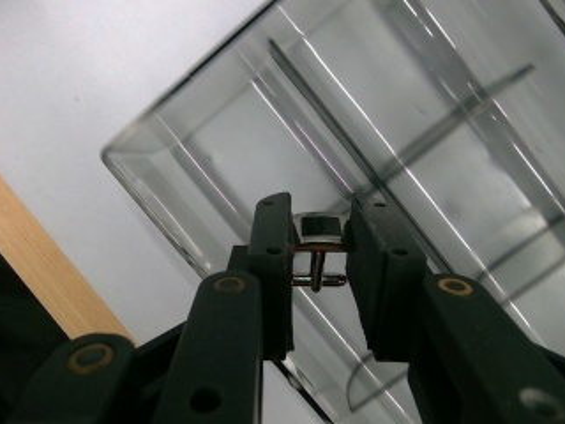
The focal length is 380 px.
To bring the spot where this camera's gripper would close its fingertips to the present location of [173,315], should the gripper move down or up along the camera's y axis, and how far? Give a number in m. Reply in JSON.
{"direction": "down", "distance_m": 0.035}

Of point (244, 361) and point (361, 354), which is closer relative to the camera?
point (244, 361)

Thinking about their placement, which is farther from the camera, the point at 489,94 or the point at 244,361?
the point at 489,94

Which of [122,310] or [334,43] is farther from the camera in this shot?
[122,310]

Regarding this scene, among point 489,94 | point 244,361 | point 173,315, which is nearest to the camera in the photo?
point 244,361

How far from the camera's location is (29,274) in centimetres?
18.5

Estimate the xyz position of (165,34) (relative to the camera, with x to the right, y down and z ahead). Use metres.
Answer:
(-0.045, -0.068, 0.147)

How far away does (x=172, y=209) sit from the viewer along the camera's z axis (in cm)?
15.7

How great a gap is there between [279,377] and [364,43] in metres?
0.14

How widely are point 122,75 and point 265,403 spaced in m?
0.15

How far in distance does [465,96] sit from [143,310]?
0.15 meters

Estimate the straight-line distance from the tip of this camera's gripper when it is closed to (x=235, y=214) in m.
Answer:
0.05

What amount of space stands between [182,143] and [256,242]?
3.48 inches

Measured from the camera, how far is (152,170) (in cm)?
15.5

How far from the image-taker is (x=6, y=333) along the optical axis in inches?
9.12

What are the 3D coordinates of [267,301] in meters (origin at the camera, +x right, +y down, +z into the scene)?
(-0.003, 0.018, 0.075)

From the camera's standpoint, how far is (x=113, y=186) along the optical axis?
0.513 ft

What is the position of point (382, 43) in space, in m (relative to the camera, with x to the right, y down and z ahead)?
(0.037, -0.063, 0.142)

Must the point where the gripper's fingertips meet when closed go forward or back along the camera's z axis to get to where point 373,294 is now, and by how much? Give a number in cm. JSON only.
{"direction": "back", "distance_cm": 3.3}

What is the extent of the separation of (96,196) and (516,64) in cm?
17.1

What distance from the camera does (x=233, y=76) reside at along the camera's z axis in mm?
147

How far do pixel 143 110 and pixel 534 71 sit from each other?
0.15m

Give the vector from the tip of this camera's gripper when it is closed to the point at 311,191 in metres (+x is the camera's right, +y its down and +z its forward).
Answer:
(0.001, -0.017, 0.040)

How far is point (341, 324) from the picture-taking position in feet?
0.52

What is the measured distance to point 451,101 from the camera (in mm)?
144

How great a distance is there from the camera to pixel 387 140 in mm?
147

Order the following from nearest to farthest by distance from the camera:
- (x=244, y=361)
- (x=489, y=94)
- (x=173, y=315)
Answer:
(x=244, y=361), (x=489, y=94), (x=173, y=315)
